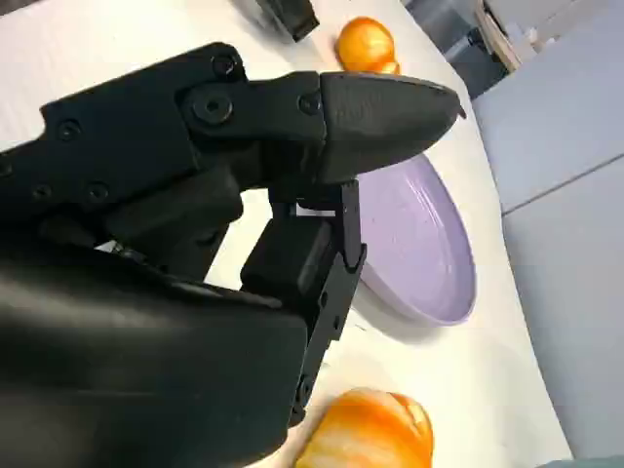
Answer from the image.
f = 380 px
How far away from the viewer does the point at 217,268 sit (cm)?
About 19.8 cm
